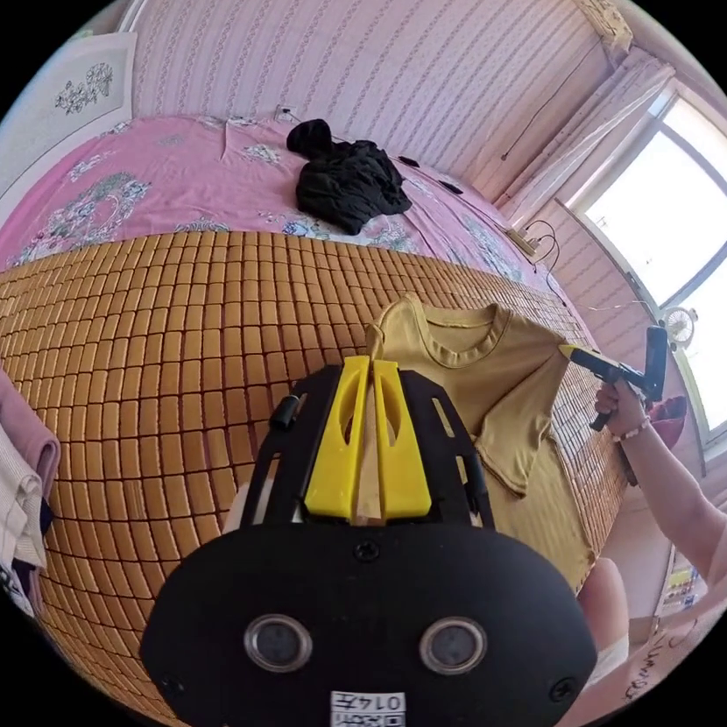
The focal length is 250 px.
What is the distance between the camera and the spot at (562, 222)? Answer in a sentence.
Relative to the camera, the spot at (562, 222) sits at a depth of 1145 mm.
How far is the spot at (314, 453) from where the picture was taken? Tell me briefly.
The camera depth at the spot at (314, 453) is 75 mm.
What's the difference between how far the spot at (415, 152) is and how far the spot at (247, 203) is from the camera? Answer in a sentence.
The difference in camera distance, the spot at (415, 152) minus the spot at (247, 203), is 687 mm.
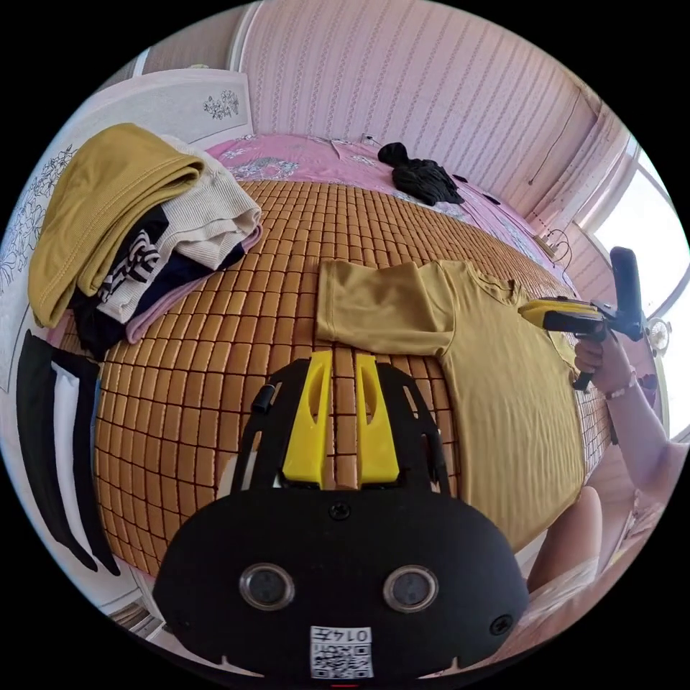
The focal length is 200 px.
What is the distance between the camera and the spot at (236, 419)? Answer in a sentence.
Relative to the camera, the spot at (236, 419) sits at a depth of 165 mm.
How far is the spot at (203, 304) from where the picture was taken? Tell me briefly.
The camera depth at the spot at (203, 304) is 208 mm.
What's the difference between how far the spot at (396, 285) is and how far the spot at (383, 398) is from the camera? Answer in a sentence.
The difference in camera distance, the spot at (396, 285) minus the spot at (383, 398), is 178 mm.
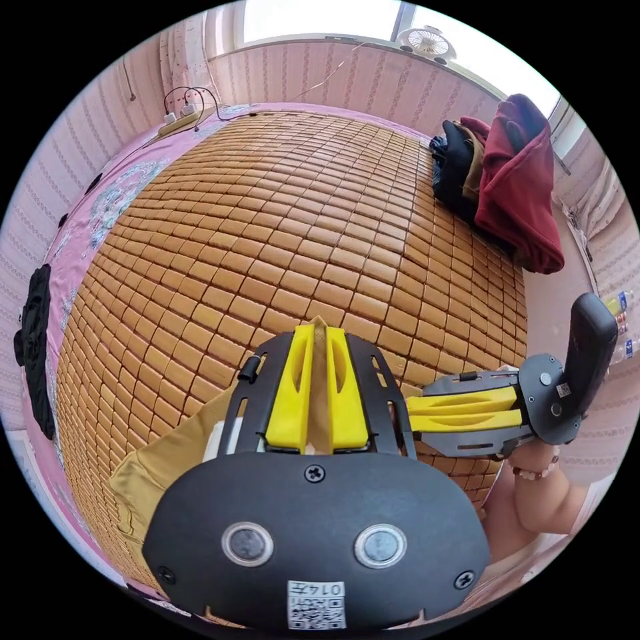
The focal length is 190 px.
What is the distance between the camera and the spot at (304, 486)? Answer in a sentence.
Relative to the camera, the spot at (304, 486) sits at a depth of 42 mm.
How far is the spot at (233, 253) from where the picture was taken? Tell me briefly.
The camera depth at the spot at (233, 253) is 174 mm.
What's the difference between how far the spot at (262, 167) is and how far the spot at (365, 251) is from the camera? Answer in a sentence.
The difference in camera distance, the spot at (262, 167) minus the spot at (365, 251), is 32 mm.
